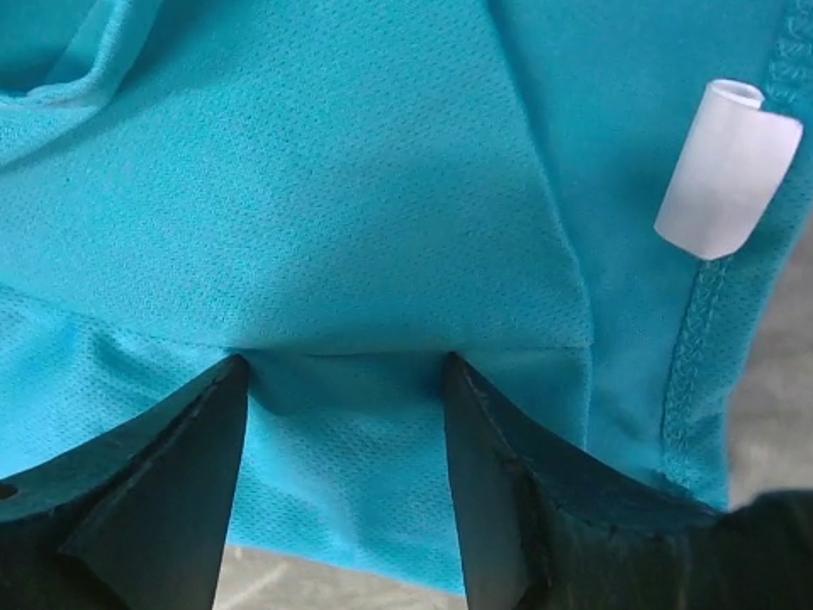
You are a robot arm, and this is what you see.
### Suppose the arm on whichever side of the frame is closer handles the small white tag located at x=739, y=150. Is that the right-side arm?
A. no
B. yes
B.

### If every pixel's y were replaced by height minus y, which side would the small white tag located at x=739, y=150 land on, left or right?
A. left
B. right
B.

